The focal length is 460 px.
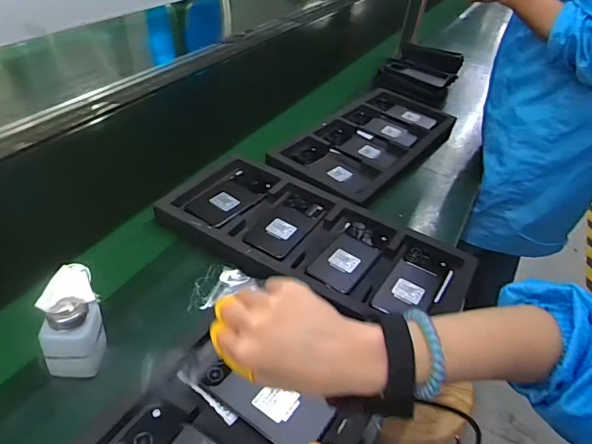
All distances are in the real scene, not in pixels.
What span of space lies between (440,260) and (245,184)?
1.195 feet

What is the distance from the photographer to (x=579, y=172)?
0.933 m

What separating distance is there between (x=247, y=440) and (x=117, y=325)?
258 millimetres

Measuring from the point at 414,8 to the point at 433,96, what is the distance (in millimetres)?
380

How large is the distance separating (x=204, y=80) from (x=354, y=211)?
2.334ft

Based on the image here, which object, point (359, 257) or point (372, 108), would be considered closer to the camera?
point (359, 257)

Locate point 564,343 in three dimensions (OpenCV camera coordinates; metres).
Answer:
(0.209, 0.095, 0.355)

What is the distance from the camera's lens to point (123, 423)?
1.455 ft

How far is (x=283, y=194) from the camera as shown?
815 millimetres

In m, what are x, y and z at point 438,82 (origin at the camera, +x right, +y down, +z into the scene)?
(0.377, -0.370, 1.208)

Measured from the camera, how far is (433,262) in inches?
29.31

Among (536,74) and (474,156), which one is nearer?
(536,74)

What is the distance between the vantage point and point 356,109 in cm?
112.9

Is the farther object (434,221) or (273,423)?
(434,221)

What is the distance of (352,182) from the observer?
2.885 ft

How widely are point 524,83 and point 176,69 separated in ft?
2.764

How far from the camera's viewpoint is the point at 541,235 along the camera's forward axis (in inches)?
41.66

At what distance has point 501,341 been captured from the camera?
0.370 meters

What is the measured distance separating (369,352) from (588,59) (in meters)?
0.694

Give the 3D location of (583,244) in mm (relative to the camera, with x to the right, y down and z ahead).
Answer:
(1587, 126, 2516)

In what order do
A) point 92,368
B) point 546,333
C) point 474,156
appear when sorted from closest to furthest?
1. point 546,333
2. point 92,368
3. point 474,156

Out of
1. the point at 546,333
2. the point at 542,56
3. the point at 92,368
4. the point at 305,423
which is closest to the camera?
the point at 546,333

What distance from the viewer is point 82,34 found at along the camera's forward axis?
2044 millimetres
